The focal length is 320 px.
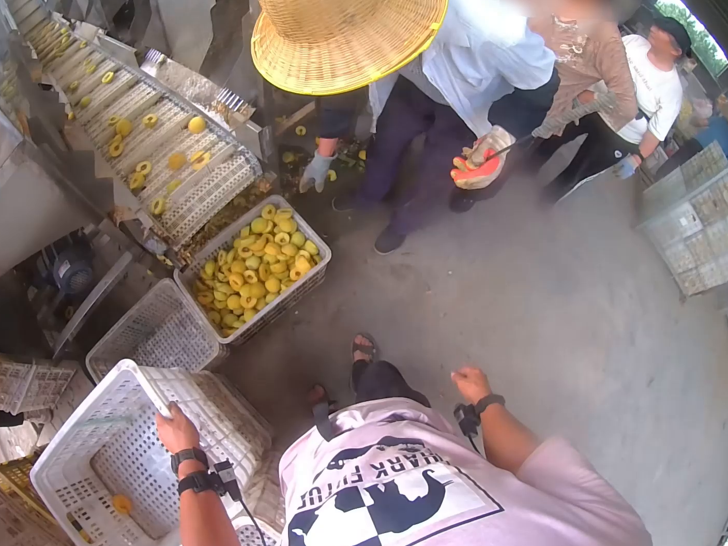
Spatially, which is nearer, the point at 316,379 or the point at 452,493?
the point at 452,493

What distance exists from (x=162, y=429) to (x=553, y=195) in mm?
2073

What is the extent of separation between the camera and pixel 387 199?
154.9 centimetres

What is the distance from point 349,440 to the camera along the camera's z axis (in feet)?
1.211

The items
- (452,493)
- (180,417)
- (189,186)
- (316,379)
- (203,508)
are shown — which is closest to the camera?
(452,493)

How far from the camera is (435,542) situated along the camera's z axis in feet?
0.524

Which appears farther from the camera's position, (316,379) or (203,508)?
(316,379)

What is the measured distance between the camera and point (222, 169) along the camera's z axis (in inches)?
37.32

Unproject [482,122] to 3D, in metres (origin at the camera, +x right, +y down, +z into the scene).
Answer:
(0.310, -0.390, 0.716)

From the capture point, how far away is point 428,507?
7.86 inches

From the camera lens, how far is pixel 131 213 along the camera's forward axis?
0.748m

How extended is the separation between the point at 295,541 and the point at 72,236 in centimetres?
116.5

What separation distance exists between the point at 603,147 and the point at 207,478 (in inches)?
79.14

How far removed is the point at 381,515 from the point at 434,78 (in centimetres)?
72.9

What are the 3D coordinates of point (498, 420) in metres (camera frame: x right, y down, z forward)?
(0.235, 0.248, 0.466)

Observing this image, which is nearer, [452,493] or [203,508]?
[452,493]

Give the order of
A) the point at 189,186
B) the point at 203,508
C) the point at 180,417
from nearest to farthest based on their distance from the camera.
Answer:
the point at 203,508 < the point at 180,417 < the point at 189,186

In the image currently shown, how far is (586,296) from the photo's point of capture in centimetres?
171.0

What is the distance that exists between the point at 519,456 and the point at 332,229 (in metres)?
1.321

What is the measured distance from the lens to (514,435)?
413 mm

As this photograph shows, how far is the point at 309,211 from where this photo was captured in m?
1.533

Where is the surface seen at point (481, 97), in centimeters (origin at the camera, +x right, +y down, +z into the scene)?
(28.5, -42.0, 63.8)

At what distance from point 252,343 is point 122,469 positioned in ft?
2.705
